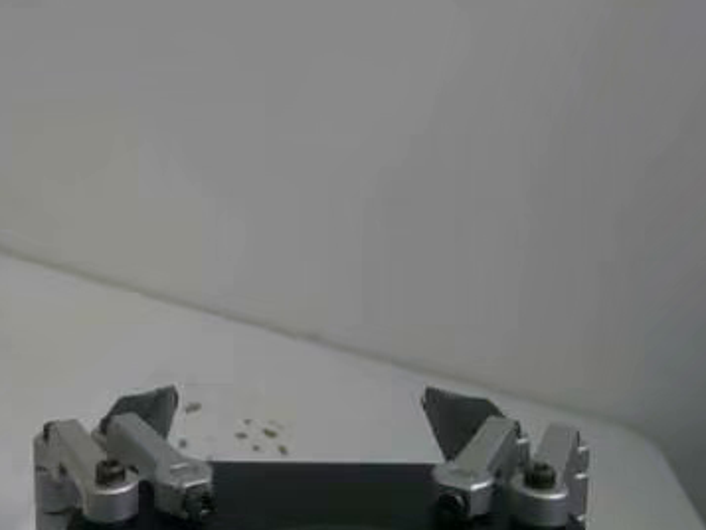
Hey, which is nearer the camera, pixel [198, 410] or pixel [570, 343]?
pixel [198, 410]
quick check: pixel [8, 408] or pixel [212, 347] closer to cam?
pixel [8, 408]
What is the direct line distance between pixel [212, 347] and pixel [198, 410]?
9.3 centimeters
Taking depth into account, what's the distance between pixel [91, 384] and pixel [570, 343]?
35.7 centimeters
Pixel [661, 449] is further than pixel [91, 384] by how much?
12.0 centimeters
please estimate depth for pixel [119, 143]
54.0 centimeters
